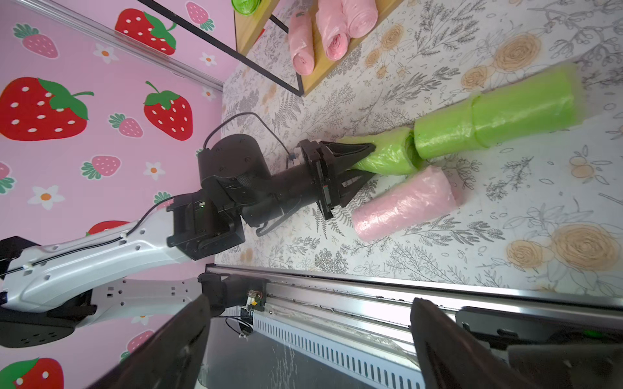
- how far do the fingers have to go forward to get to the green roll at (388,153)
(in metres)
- approximately 0.223m
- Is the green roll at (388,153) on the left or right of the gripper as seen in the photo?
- right
